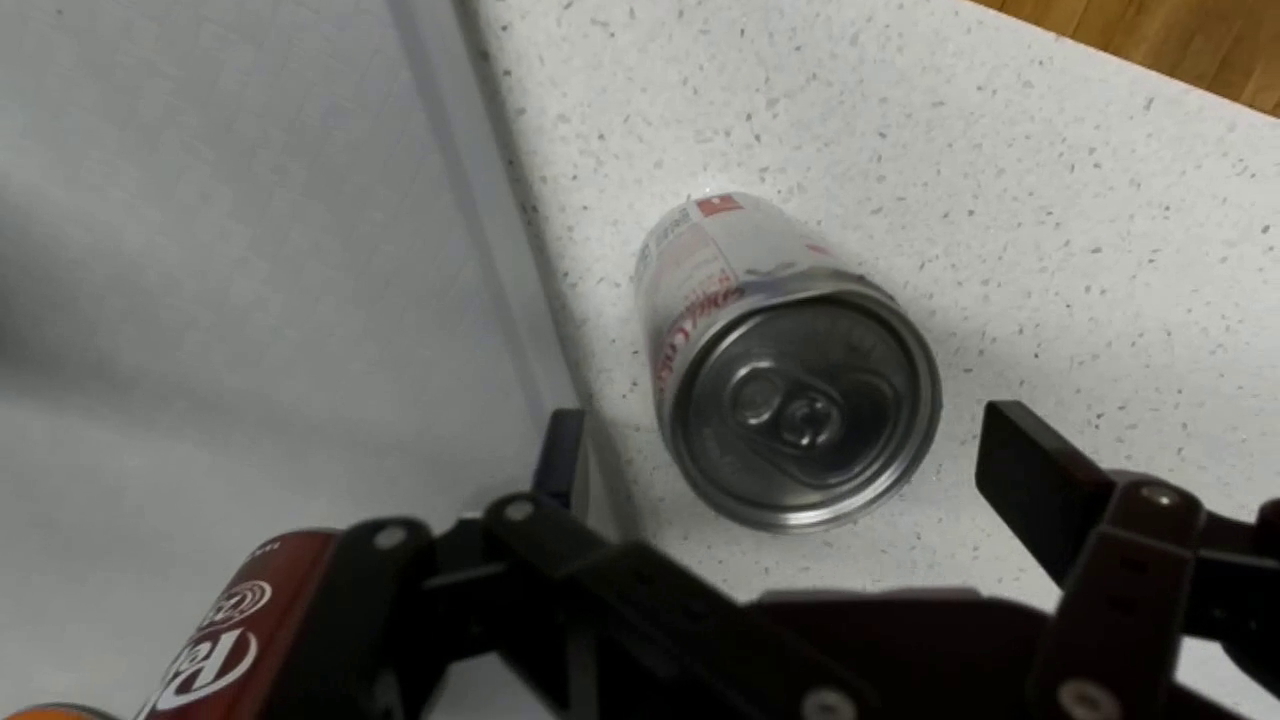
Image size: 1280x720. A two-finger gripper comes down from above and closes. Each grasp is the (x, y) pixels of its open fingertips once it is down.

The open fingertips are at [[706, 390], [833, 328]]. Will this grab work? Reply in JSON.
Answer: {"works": false, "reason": "too_narrow"}

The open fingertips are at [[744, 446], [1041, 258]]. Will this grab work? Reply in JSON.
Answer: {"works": false, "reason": "finger_hits_object"}

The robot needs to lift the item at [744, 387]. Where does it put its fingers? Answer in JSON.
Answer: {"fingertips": [[631, 444], [916, 268]]}

